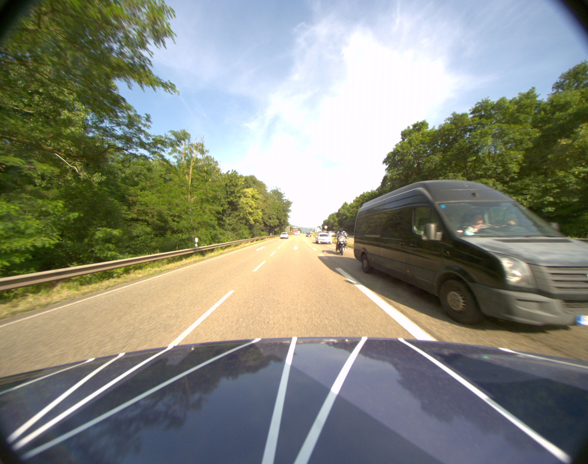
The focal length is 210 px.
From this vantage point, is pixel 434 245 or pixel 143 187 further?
pixel 143 187

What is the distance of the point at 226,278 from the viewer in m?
8.02

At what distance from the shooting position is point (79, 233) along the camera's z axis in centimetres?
1184

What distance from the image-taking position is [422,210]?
4.33 metres

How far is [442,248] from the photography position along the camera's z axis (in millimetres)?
3612

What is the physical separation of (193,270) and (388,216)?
8779 millimetres

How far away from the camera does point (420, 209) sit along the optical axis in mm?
4433

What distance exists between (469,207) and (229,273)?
822 cm

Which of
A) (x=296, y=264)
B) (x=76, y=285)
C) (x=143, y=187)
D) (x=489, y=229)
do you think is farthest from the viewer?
(x=143, y=187)

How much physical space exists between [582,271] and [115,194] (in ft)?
112

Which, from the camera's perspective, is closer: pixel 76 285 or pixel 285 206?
pixel 76 285

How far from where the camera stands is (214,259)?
1386 centimetres

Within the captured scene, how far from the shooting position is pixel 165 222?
3127cm

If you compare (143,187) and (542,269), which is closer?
(542,269)

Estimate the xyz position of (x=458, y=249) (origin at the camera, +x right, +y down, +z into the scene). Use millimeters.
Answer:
(2661, 249, 3355)

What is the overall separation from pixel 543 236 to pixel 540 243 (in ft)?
1.31

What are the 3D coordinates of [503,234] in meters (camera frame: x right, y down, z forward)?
(4.10, 0.00, 4.07)

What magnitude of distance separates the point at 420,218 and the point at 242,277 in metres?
6.31

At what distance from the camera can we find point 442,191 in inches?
172

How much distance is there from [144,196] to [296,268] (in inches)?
1083

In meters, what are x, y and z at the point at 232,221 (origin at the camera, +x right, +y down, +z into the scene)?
(-8.31, -1.67, 27.35)

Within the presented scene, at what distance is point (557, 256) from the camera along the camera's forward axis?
111 inches

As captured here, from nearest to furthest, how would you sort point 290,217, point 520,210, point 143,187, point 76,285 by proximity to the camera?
point 520,210 < point 76,285 < point 143,187 < point 290,217
